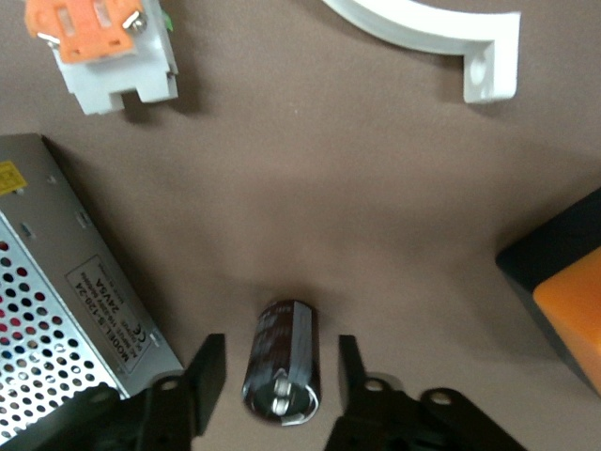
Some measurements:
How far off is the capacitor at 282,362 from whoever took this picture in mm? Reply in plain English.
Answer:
From the viewpoint of this photo, the capacitor at 282,362 is 131 mm away.
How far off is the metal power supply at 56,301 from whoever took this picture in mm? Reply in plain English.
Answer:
From the viewpoint of this photo, the metal power supply at 56,301 is 128 mm away.
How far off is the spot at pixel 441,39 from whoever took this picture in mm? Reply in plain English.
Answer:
From the viewpoint of this photo, the spot at pixel 441,39 is 119 mm away.
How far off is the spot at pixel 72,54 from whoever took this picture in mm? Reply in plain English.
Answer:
From the viewpoint of this photo, the spot at pixel 72,54 is 113 mm away.
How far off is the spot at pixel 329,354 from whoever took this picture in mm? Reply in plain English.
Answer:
From the viewpoint of this photo, the spot at pixel 329,354 is 181 mm away.
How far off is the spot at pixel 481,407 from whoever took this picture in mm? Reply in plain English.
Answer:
From the viewpoint of this photo, the spot at pixel 481,407 is 190 mm away.
